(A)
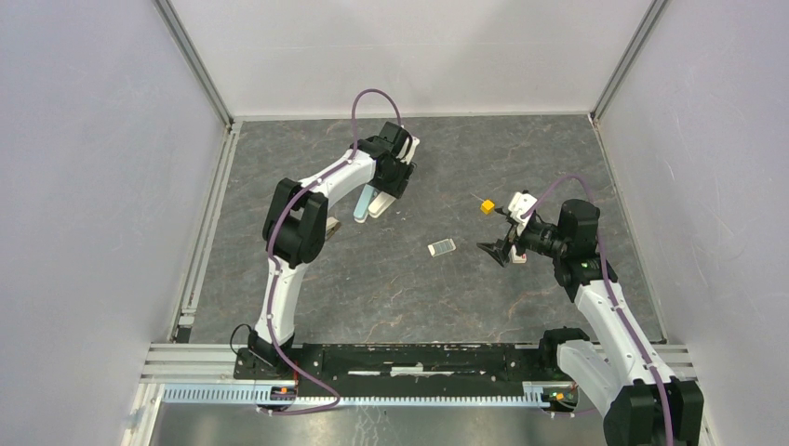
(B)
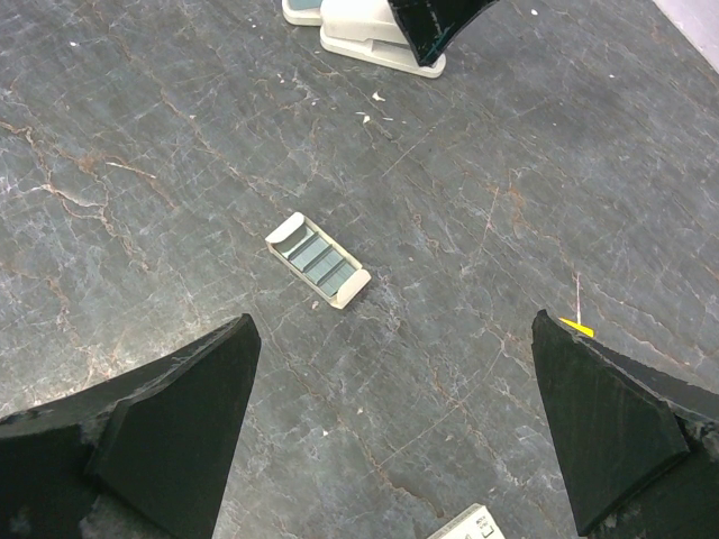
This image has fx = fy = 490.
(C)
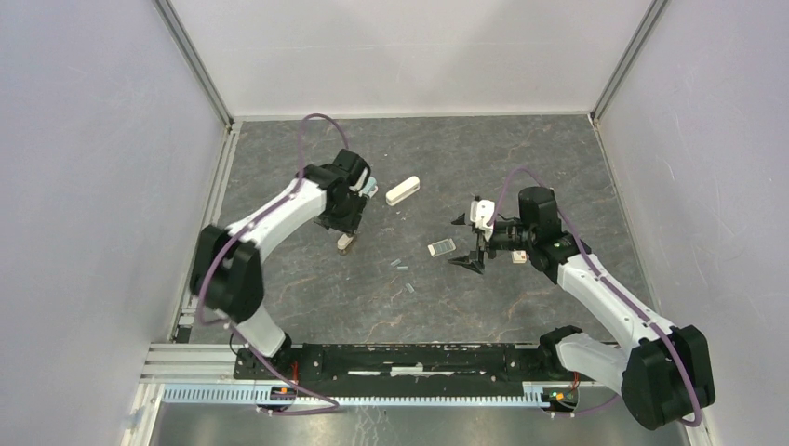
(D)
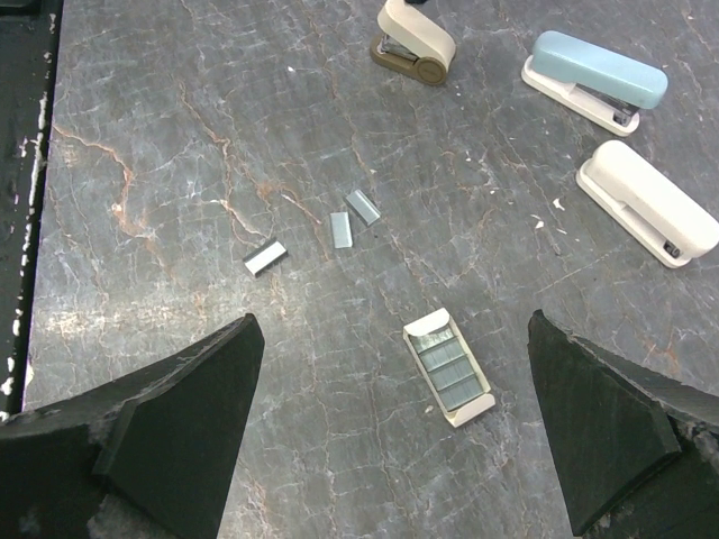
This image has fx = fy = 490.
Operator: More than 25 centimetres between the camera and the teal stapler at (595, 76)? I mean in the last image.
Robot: yes
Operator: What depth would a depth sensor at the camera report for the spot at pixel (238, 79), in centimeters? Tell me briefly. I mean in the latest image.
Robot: I'd say 36.7 centimetres.
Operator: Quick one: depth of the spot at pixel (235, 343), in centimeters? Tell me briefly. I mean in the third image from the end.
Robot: The depth is 13.1 centimetres.
